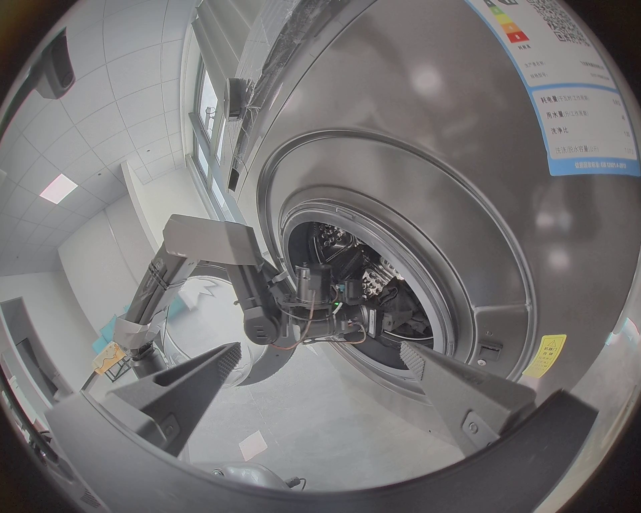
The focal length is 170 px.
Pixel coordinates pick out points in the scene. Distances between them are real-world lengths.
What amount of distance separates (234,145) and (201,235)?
145 millimetres

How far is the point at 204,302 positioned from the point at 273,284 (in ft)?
0.595

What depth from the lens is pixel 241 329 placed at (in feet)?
1.274

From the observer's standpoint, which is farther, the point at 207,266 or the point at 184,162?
the point at 184,162

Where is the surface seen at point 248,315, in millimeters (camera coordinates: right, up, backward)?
(-110, -91, -246)

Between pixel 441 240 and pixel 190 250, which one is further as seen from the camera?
pixel 190 250

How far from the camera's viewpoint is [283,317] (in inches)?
10.37

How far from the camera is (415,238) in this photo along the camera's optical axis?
0.118 m

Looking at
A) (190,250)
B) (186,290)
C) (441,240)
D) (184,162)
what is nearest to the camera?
(441,240)

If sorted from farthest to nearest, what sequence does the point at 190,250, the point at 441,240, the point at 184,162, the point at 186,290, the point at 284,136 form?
the point at 184,162 → the point at 186,290 → the point at 190,250 → the point at 284,136 → the point at 441,240

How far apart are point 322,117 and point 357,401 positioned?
72.2cm

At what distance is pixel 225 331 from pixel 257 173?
14.82 inches

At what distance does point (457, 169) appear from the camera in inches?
2.63

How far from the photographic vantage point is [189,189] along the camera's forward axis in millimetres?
3035

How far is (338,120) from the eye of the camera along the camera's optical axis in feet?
0.327

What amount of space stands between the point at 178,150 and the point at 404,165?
4180 mm

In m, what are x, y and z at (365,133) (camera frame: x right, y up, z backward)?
(0.028, 0.077, -0.093)

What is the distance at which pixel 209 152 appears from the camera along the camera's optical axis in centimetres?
208.8

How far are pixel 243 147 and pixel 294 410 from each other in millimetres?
814

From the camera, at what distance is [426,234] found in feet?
0.352

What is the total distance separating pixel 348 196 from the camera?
14.5 centimetres

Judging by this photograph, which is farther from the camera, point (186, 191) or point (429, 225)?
point (186, 191)

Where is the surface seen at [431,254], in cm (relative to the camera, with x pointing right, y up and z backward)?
(8.0, 0.2, -11.3)
